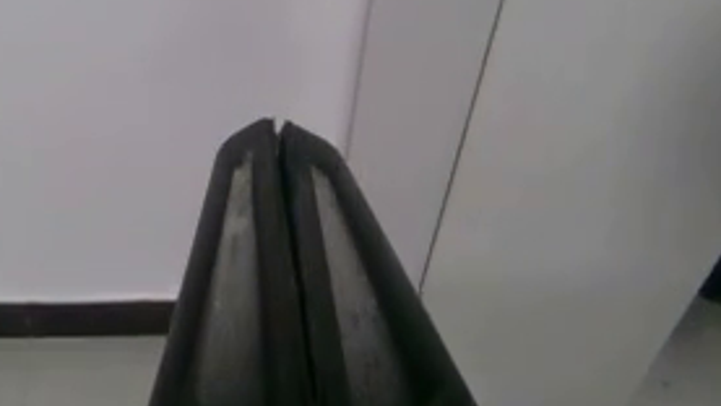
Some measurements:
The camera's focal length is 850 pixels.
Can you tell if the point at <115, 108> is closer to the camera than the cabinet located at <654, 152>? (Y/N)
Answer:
N.
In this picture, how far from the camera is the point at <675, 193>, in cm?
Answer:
64.4cm.
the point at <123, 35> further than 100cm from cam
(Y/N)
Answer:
N.
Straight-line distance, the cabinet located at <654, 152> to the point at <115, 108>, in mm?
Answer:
503mm.
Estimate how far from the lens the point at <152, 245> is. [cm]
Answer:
100.5cm.
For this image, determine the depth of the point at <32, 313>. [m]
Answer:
1.047m.
